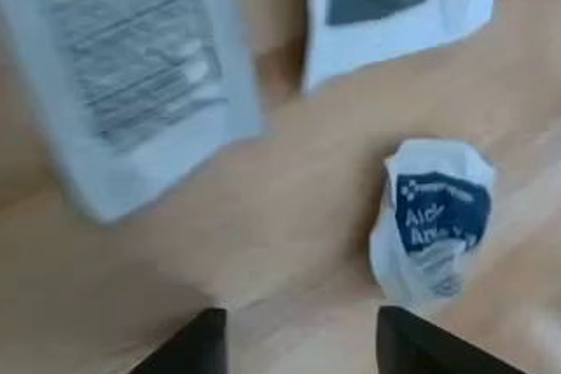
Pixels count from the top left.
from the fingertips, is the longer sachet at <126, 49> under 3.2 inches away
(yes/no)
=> Yes
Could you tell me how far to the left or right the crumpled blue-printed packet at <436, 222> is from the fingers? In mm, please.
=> Right by 33 millimetres
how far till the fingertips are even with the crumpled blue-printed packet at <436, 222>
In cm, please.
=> Roughly 2.5 centimetres
